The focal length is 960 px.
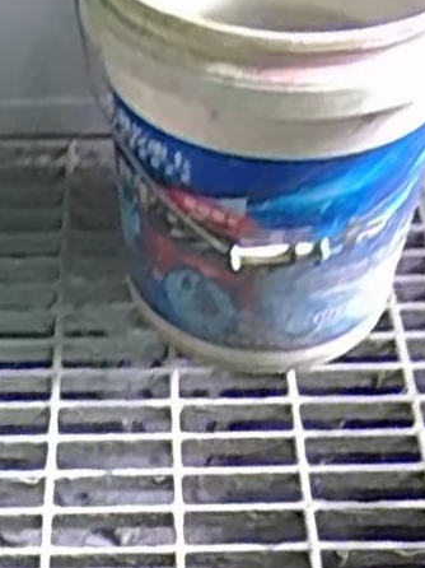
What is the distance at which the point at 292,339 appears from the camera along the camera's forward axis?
88.0cm

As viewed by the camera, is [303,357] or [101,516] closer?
[101,516]

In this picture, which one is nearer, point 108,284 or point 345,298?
point 345,298

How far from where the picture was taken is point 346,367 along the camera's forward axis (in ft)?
3.001

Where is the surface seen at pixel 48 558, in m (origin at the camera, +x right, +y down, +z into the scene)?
(-0.135, 0.225, 0.770)

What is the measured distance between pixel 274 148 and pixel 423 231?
38.6cm

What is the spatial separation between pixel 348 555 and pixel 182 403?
0.208 metres

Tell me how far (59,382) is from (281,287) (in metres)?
0.231

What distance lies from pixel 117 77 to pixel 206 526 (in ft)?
1.201

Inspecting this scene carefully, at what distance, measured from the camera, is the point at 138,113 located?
29.47 inches

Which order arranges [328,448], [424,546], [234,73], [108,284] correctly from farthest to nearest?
[108,284] > [328,448] > [424,546] > [234,73]

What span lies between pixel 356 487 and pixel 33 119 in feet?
2.040

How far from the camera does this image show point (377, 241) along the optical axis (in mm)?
826

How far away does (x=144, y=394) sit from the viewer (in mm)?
898

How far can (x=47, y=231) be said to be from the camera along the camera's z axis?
3.416 ft

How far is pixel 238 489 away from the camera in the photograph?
0.836 meters

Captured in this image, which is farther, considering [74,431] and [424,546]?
[74,431]

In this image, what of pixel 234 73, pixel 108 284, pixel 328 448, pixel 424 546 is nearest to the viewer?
pixel 234 73

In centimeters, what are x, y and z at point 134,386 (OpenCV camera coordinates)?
(-7.4, 9.6, 90.2)

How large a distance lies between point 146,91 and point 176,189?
0.300ft

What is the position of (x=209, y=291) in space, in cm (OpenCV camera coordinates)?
(-0.3, 0.7, 84.3)

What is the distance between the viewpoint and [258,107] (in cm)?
68.4

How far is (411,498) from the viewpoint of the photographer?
0.816 metres
